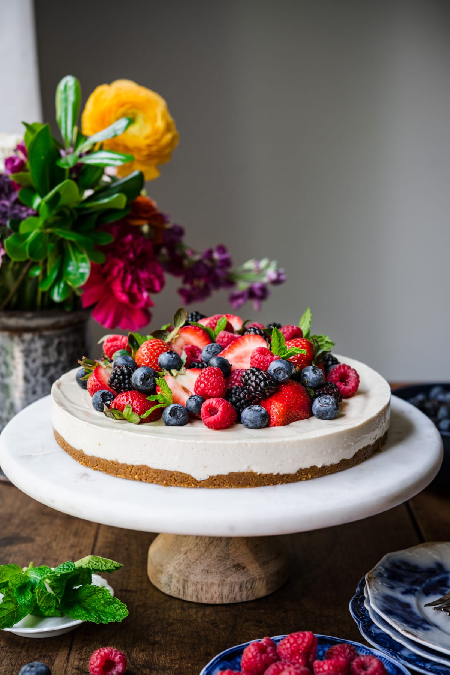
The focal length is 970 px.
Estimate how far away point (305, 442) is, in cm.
63.2
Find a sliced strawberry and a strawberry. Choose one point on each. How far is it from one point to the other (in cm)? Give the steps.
Sliced strawberry: at (243, 350), depth ≈ 70.4 cm
Strawberry: at (137, 405), depth ≈ 65.7 cm
Difference in the image plane ≈ 8.1 cm
Depth difference = 70.4 − 65.7 = 4.7 cm
Total distance = √(difference in the image plane² + depth difference²) = √(8.1² + 4.7²) = 9.4 cm
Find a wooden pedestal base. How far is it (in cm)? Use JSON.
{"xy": [216, 567], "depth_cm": 69.6}
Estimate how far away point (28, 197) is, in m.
0.802
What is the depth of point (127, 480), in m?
0.640
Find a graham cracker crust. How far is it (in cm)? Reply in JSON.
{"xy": [212, 480], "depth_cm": 63.0}
